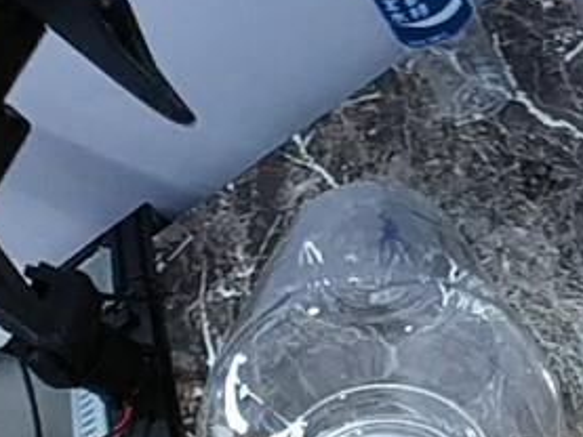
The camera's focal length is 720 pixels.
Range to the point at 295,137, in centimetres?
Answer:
approx. 71.6 centimetres
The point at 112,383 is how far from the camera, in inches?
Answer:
approx. 24.2 inches
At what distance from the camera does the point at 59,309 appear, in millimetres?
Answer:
approx. 555 millimetres
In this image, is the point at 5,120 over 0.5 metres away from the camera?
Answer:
no
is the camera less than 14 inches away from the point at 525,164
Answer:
no
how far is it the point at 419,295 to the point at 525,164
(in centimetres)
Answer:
approx. 44.5 centimetres
